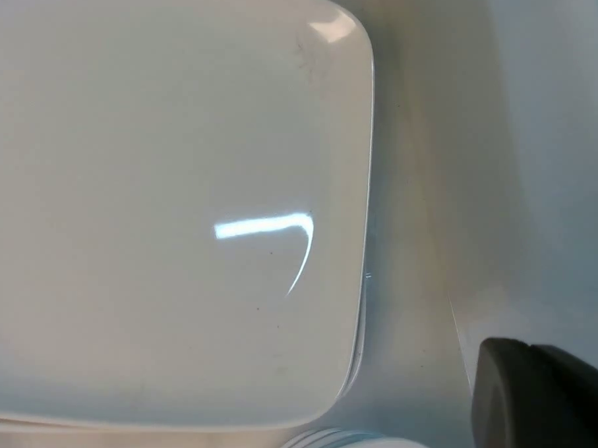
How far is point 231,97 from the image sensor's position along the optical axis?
0.329 m

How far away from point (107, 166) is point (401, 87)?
0.187 m

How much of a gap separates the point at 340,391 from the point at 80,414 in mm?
120

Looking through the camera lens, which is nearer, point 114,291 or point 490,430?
point 490,430

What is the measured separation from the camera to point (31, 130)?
11.75 inches

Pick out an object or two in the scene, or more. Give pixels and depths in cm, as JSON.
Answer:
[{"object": "plate", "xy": [108, 202], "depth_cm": 30.4}]

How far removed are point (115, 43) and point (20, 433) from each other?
0.654 feet

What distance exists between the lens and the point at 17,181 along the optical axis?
0.961 feet

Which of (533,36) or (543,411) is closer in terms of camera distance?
(543,411)

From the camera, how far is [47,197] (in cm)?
29.6

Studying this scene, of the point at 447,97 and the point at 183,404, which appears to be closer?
the point at 183,404

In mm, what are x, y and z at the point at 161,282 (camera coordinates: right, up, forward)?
(-70, -30, 304)

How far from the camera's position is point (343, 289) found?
0.311 m

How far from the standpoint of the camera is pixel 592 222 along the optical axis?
264mm

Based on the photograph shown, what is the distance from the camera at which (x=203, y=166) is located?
1.051ft

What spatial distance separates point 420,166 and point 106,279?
0.198 m

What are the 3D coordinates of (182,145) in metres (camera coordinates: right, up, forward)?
(-0.062, 0.042, 0.319)

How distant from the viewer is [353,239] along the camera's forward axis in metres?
0.322
